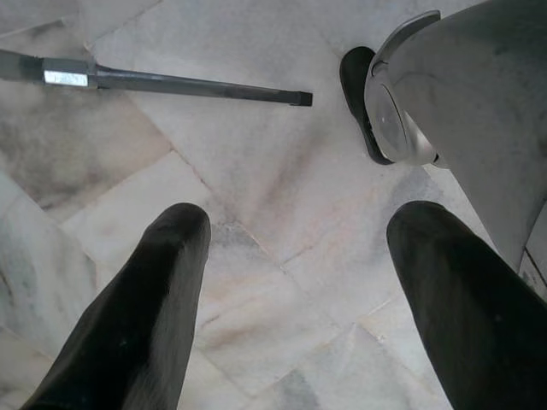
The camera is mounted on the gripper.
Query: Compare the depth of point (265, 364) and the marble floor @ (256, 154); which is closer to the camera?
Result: The marble floor @ (256, 154).
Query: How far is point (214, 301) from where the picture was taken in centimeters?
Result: Roughly 68.5 cm.
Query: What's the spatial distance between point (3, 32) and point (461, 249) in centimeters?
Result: Roughly 78.9 cm.
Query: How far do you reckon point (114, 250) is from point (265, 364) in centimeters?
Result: Roughly 39.1 cm.
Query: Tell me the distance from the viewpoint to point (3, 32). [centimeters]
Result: Roughly 58.8 cm.
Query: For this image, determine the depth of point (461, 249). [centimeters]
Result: Roughly 7.4 cm.
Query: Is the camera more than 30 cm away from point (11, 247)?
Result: Yes.
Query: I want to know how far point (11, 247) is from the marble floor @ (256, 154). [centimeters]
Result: Roughly 56.3 cm.
